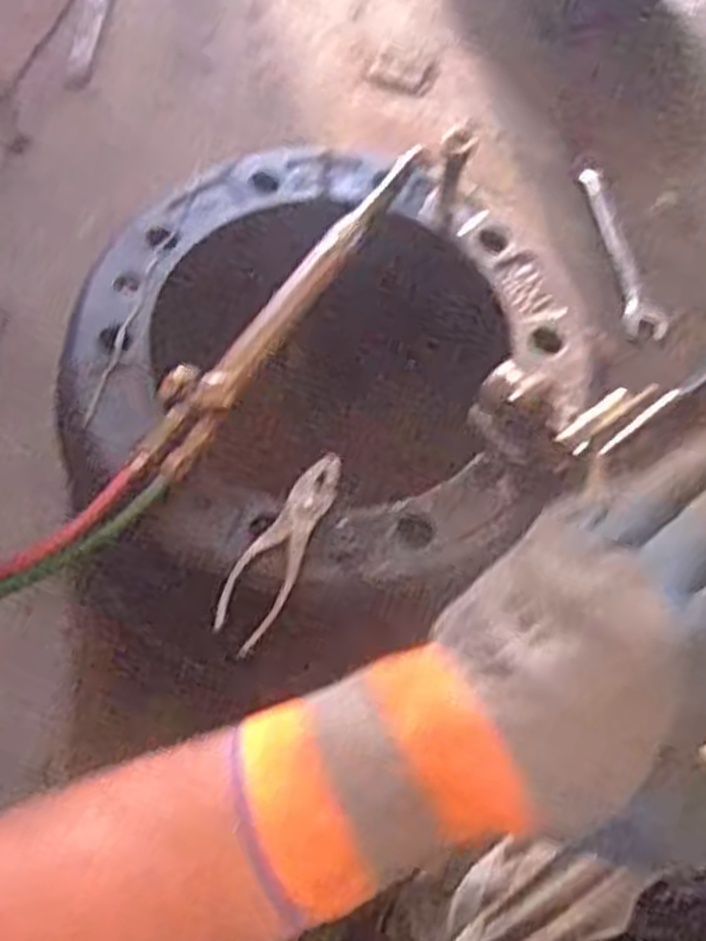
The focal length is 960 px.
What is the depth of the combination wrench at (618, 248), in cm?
112.5
